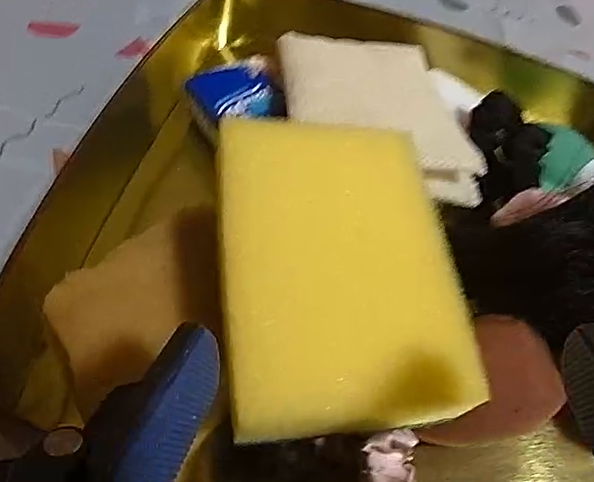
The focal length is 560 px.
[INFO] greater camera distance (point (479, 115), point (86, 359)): point (479, 115)
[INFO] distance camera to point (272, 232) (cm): 16
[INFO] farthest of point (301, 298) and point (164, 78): point (164, 78)
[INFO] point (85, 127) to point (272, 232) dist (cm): 17
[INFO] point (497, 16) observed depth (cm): 46
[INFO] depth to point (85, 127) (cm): 28
